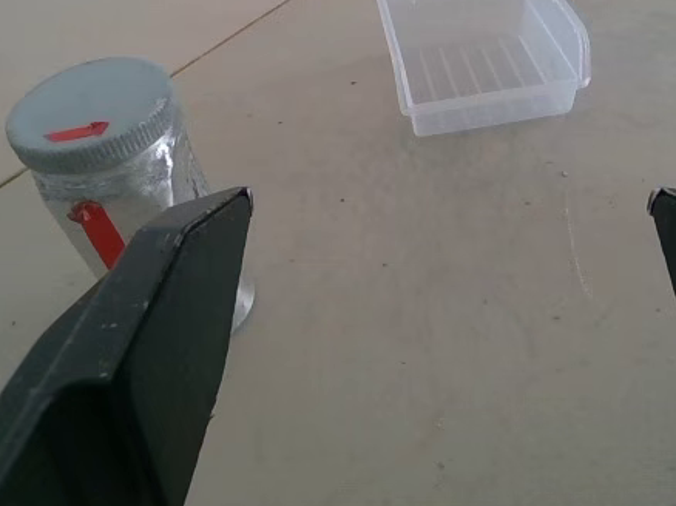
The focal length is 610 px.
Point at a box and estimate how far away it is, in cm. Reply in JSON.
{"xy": [483, 45], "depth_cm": 37.0}
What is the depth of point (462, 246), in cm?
26.3
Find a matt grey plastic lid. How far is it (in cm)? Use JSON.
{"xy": [91, 111], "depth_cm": 18.6}
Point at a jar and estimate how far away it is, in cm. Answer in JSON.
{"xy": [133, 204], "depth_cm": 19.5}
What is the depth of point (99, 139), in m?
0.180
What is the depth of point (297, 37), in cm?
40.0
